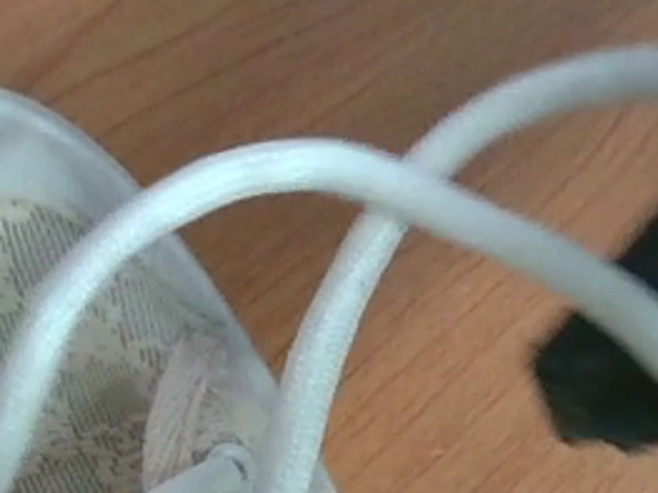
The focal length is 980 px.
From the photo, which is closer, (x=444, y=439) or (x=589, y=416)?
(x=589, y=416)

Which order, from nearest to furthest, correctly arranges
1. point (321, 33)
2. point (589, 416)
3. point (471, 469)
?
1. point (589, 416)
2. point (471, 469)
3. point (321, 33)

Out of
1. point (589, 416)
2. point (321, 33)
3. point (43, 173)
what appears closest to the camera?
point (589, 416)

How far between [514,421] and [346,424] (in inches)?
1.58

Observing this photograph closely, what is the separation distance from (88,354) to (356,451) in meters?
0.07

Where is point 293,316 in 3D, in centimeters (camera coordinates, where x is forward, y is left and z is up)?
(21.1, 0.8, -1.5)

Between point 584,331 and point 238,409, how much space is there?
0.06 meters

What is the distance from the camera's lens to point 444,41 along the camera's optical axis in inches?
10.24

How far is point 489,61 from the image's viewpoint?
263mm

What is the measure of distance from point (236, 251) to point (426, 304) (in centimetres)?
4.6

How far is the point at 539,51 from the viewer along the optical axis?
0.27 metres

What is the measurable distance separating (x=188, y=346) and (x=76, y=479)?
28 millimetres

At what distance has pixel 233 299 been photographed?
0.682 ft

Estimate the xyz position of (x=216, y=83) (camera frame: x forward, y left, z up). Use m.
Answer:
(0.230, 0.027, 0.038)

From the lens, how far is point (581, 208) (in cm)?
25.3

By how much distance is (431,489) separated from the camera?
0.21 m

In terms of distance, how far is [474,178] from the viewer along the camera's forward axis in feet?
0.80

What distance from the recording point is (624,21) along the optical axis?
0.29 meters

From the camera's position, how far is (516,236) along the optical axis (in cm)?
10.5

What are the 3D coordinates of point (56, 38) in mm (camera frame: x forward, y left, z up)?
(219, 62, 47)

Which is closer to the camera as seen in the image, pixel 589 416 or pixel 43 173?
pixel 589 416

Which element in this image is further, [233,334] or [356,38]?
[356,38]
